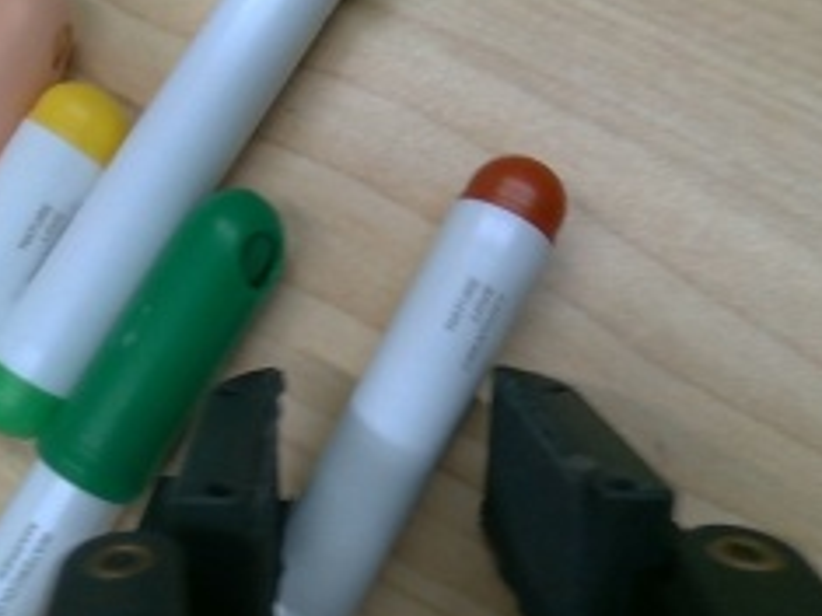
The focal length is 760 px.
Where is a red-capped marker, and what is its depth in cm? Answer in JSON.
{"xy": [421, 376], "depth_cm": 10.1}
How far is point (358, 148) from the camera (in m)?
0.119
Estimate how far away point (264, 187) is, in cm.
12.1
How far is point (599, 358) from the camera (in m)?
0.111
